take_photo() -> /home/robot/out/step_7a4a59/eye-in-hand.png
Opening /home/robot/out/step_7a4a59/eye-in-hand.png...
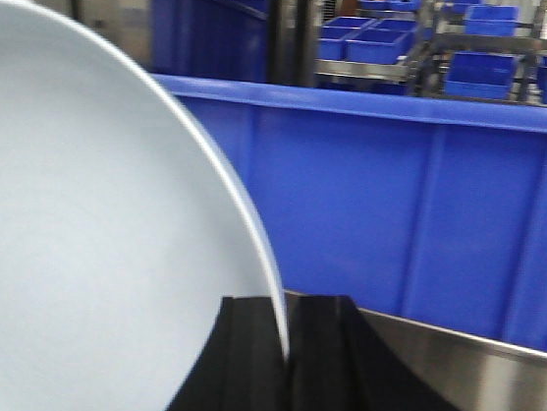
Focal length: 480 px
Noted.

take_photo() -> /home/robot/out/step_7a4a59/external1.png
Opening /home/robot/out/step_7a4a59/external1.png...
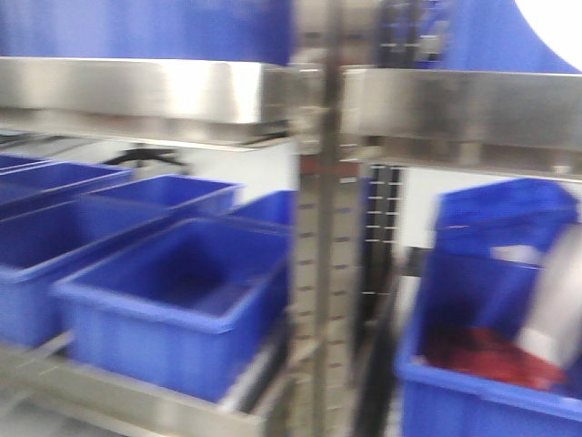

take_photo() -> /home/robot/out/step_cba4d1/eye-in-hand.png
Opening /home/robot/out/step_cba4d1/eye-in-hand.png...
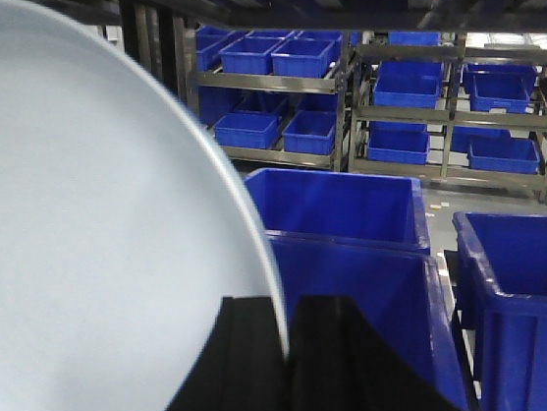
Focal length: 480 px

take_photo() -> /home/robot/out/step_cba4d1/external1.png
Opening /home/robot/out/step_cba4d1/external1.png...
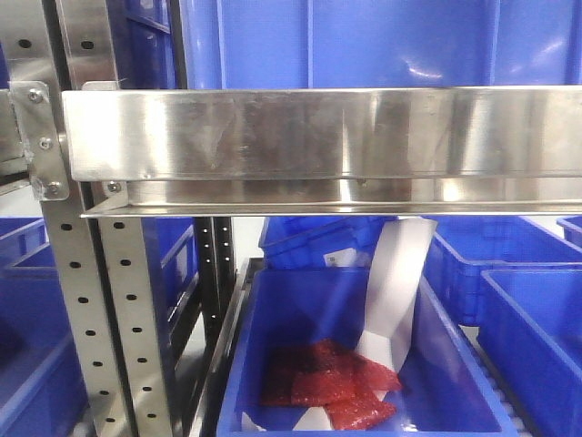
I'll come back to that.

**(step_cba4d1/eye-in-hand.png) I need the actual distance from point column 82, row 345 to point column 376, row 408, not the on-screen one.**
4.7 in

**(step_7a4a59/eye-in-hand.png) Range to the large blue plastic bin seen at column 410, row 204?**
13.2 in

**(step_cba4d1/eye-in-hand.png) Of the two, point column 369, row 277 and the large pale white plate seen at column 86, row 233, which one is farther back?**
point column 369, row 277

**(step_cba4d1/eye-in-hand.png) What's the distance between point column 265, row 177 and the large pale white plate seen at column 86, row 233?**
36.3 in

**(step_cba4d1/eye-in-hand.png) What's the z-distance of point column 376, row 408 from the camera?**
2.9 in

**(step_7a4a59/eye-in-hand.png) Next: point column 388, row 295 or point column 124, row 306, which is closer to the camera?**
point column 124, row 306

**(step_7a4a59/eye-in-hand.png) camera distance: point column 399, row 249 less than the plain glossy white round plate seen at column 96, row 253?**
no

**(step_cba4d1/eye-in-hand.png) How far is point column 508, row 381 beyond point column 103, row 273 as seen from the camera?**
13.8 in

